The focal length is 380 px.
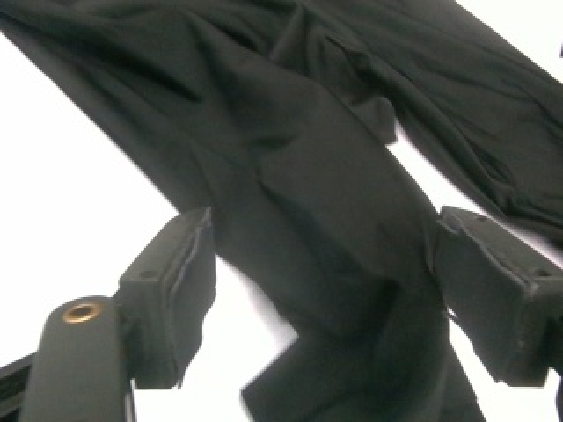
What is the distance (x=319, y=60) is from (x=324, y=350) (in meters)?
0.171

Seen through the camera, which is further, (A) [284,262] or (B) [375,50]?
(B) [375,50]

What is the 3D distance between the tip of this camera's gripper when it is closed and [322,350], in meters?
0.052

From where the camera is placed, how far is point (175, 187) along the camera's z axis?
0.170 m

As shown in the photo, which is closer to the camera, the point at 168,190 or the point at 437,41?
the point at 168,190

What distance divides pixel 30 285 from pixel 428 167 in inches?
7.90

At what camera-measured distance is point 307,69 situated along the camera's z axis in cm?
22.7

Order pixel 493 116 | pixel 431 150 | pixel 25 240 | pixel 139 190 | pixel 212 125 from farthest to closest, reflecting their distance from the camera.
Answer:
pixel 493 116
pixel 431 150
pixel 212 125
pixel 139 190
pixel 25 240

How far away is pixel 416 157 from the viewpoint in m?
0.223

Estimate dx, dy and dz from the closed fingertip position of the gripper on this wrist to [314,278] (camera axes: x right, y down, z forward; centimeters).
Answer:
(0.2, 2.0, 4.2)

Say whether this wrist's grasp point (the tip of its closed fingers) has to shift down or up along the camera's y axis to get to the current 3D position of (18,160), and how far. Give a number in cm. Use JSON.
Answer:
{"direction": "up", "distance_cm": 2.8}

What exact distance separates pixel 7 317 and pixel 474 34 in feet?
1.168

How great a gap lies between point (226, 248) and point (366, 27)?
0.669 ft

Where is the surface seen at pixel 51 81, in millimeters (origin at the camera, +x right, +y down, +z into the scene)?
(-111, -62, 185)

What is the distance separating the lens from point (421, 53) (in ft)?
0.903

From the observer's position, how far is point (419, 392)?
12.7 centimetres

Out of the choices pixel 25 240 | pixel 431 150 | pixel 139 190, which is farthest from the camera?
pixel 431 150

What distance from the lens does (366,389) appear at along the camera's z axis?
0.424 ft

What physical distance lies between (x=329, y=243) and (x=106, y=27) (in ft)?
0.538

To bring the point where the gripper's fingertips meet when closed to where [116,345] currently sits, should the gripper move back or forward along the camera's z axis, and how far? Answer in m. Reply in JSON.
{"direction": "back", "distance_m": 0.053}

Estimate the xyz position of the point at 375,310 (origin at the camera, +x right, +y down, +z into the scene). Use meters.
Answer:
(0.036, 0.038, 0.143)

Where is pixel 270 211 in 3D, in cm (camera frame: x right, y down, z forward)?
(-0.5, 0.0, 16.9)

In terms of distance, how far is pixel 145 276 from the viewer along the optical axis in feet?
0.231

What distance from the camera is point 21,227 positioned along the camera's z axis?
145 mm

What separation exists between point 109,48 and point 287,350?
17.5cm

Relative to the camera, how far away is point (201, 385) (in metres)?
0.133

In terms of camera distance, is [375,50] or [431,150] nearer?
[431,150]
